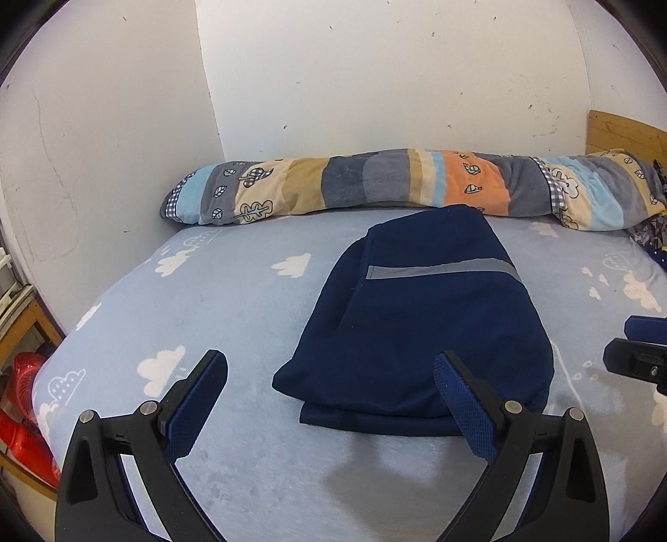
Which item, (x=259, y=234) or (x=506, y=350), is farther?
(x=259, y=234)

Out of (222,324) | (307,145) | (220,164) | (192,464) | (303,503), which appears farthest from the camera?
(307,145)

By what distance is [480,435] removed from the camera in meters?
0.062

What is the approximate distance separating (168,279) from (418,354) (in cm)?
57.3

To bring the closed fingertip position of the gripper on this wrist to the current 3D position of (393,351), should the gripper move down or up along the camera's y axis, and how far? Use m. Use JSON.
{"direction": "down", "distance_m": 0.026}

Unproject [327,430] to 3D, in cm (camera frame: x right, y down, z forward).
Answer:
(-0.3, 13.9, 21.3)

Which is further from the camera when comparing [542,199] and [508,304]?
[542,199]

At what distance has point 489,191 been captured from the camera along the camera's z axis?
20.70 inches

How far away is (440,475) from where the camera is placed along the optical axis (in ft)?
0.504

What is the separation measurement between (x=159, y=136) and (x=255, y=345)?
95.2cm

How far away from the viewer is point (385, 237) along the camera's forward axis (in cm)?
36.5

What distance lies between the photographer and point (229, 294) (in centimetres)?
43.8

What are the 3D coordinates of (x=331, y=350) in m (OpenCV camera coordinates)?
(0.001, 0.058, 0.213)

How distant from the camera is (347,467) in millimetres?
180

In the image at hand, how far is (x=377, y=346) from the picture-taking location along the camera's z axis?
0.723 ft

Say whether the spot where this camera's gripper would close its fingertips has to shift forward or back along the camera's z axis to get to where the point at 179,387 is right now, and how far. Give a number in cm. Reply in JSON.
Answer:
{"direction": "back", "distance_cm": 5.5}

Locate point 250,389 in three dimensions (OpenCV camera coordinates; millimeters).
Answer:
(-91, 122, 266)

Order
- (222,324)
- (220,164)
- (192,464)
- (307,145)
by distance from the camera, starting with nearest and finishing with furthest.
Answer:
(192,464), (222,324), (220,164), (307,145)

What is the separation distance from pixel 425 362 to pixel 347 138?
3.551 feet

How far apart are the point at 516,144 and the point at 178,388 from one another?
1.382 metres

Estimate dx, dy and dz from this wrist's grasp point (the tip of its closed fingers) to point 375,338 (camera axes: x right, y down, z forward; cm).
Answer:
(4.1, 1.7, 9.9)

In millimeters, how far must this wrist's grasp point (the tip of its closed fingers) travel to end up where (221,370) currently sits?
56

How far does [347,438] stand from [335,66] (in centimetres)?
123.6

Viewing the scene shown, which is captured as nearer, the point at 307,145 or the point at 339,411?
the point at 339,411

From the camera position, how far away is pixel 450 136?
920mm

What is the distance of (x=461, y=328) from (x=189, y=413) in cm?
23.2

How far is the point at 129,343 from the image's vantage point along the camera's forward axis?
35.4cm
